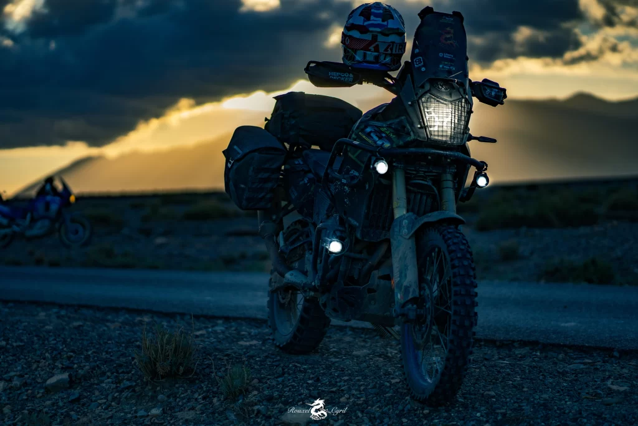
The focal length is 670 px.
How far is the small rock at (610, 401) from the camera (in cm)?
439.1
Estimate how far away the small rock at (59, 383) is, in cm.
537.1
